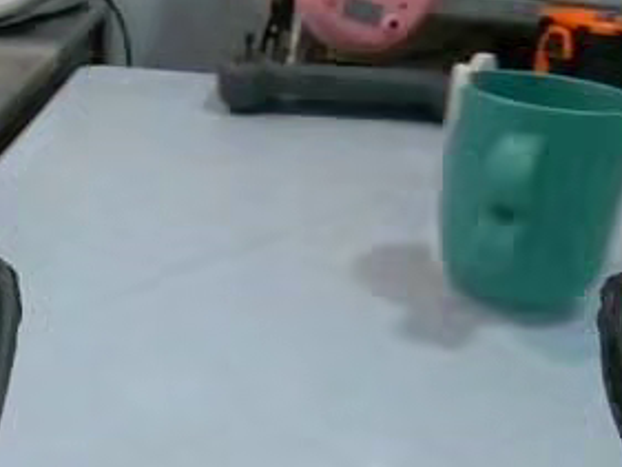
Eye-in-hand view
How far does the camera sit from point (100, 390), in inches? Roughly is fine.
about 12 inches
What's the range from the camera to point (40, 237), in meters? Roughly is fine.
about 0.42 meters
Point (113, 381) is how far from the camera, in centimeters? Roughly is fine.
about 31 centimeters
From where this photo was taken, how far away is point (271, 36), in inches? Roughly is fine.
about 42 inches
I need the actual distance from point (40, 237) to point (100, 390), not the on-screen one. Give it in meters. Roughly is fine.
about 0.14 meters
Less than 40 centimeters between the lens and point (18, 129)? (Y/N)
N
